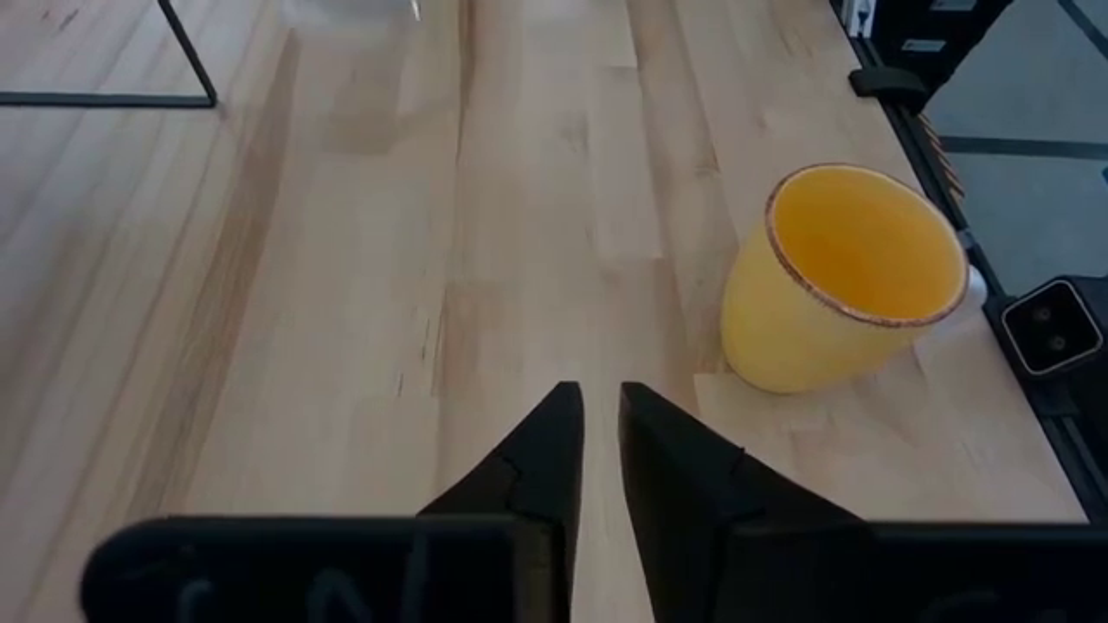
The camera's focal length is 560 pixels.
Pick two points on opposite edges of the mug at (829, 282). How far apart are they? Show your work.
Real span ≈ 8.5 cm
Opposite edges: (769, 199), (885, 359)
Span in pixels = √((885 − 769)² + (359 − 199)²) = 198 px
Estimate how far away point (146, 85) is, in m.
0.404
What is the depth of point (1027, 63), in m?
2.061
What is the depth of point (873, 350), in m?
0.236
